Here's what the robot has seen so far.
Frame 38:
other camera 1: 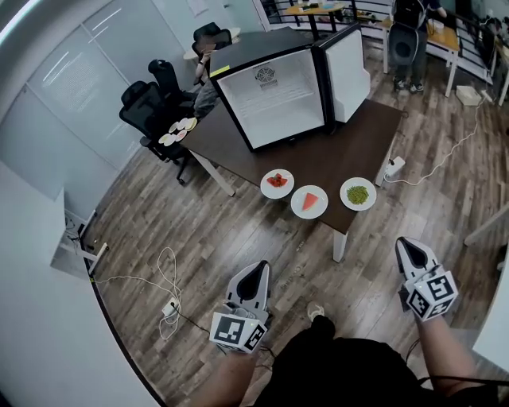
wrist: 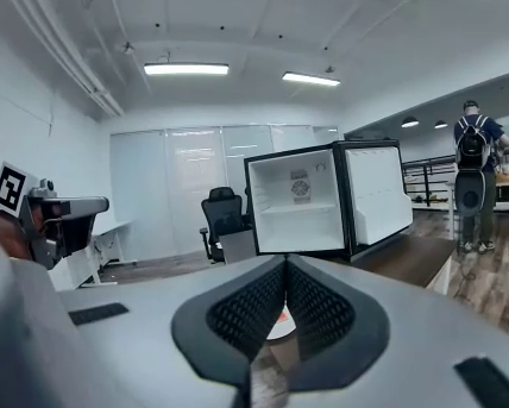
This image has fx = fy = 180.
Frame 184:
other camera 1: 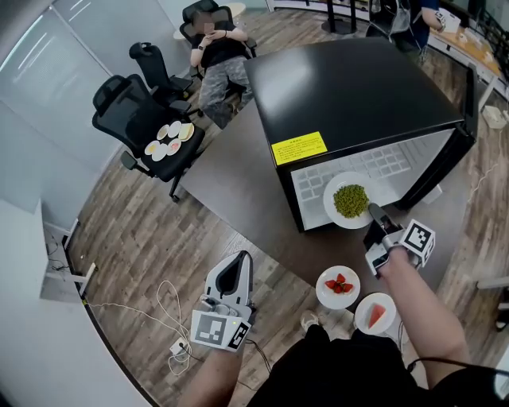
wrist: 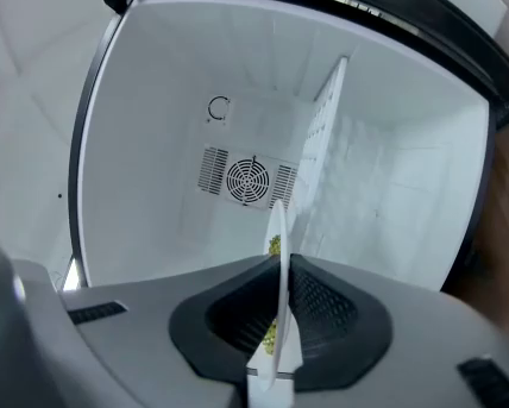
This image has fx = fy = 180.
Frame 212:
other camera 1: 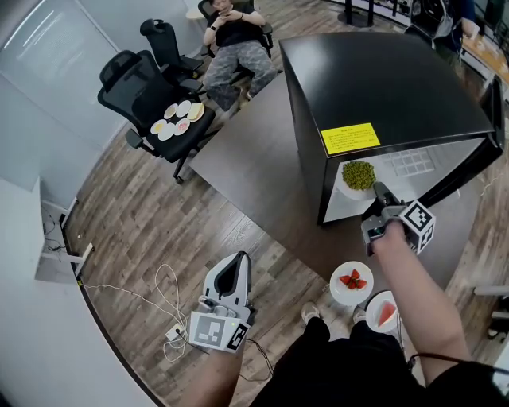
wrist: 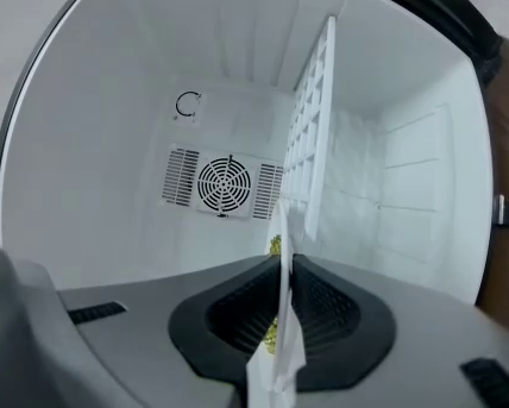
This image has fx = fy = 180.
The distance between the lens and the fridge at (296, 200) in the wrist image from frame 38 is 0.95m.
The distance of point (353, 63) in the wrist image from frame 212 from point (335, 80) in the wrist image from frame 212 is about 0.04m.
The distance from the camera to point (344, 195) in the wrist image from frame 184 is 0.32m.
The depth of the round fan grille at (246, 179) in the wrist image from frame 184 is 0.34m.
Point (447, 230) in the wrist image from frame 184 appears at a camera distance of 0.14m.
